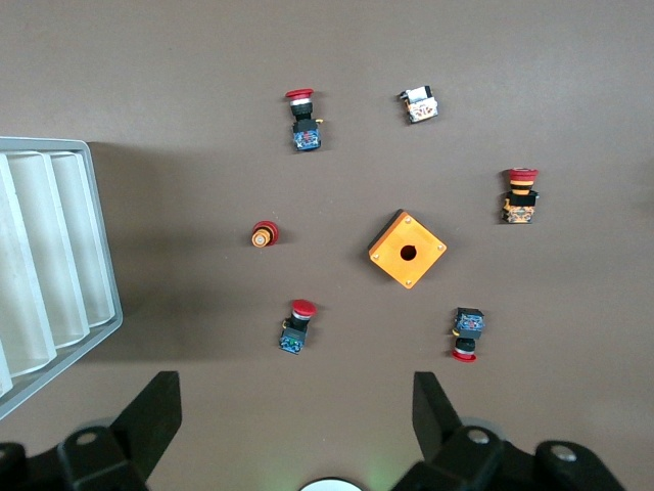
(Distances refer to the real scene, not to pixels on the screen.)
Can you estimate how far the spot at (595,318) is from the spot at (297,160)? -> 52 cm
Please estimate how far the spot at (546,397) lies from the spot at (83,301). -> 72 cm
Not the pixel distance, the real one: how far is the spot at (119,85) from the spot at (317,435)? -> 62 cm
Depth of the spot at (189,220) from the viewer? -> 59 cm
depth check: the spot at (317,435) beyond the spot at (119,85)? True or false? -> true
